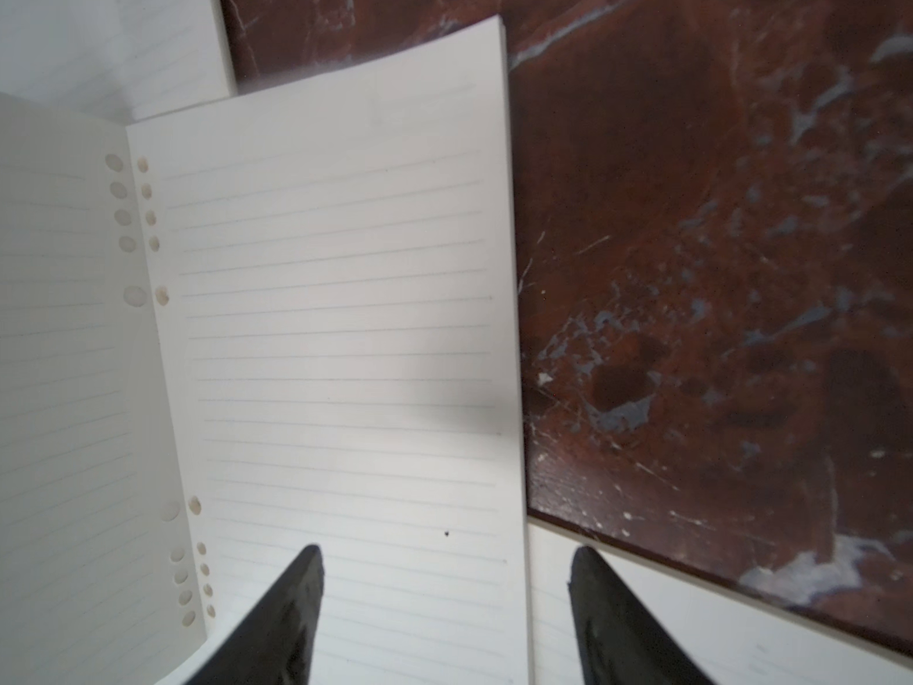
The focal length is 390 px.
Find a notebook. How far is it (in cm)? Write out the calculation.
Pixel: (211, 371)
Opposite edges: (213, 102), (214, 638)
Apparent size = √((214 - 213)² + (638 - 102)²) = 536 px
Physical size ≈ 22.0 cm
Depth = focal length · physical size / apparent size = 390 · 22.0 / 536 = 16.0 cm
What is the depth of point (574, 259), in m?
0.118
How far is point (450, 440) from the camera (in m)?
0.134
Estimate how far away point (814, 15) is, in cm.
9.4
